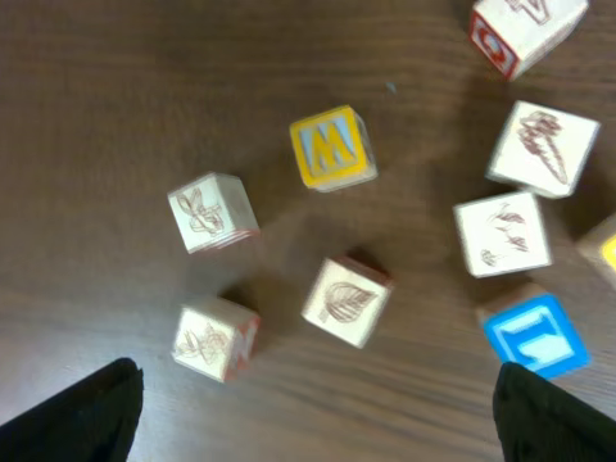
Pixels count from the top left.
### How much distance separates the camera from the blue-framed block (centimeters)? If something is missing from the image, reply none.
Approx. 16.2cm.

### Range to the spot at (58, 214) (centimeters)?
Approx. 27.6cm.

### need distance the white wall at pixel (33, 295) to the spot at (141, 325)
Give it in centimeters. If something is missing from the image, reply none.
none

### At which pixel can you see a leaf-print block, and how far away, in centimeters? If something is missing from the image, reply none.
(347, 299), 18.9cm

